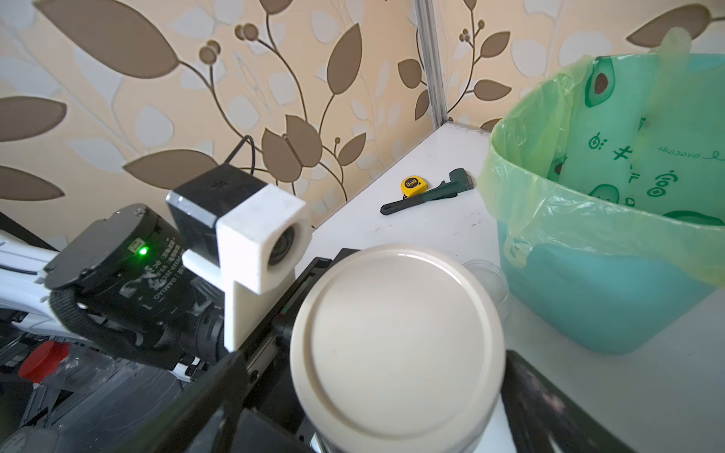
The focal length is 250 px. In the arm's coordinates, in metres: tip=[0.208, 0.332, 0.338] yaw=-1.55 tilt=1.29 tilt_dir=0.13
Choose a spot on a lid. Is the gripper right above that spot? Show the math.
Lid: pixel (398, 351)
Going straight down, the gripper lands at: (371, 367)
Gap right in the picture: about 0.011 m
Gap up in the picture: about 0.005 m
Picture right, in the arm's axes = (cos(yaw), sin(yaw)) = (cos(-1.55), sin(-1.55)) = (0.021, -1.000)
Picture up, in the arm's axes = (-sin(yaw), cos(yaw)) = (1.000, 0.021)
Move = gap right * picture right + gap up * picture up = 0.011 * (0.021, -1.000) + 0.005 * (1.000, 0.021) = (0.005, -0.011) m
Goal = tip + move = (0.208, 0.332) + (0.005, -0.011) = (0.213, 0.321) m
Distance to move = sqrt(0.005^2 + (-0.011)^2) = 0.012 m
Lined up (within 0.02 m)? 0.012 < 0.02, so yes
